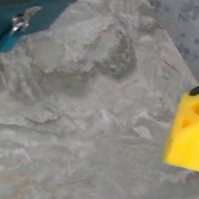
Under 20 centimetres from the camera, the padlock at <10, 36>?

No

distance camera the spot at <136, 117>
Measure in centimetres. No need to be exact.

It's 50 centimetres away.

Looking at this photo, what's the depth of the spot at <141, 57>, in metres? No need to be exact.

Depth: 0.58 metres.

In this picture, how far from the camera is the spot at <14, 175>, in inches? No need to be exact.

Somewhere near 13 inches.

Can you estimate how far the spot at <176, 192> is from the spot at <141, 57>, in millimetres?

About 224 millimetres, straight-line.

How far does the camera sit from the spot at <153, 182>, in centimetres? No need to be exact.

It's roughly 46 centimetres from the lens.

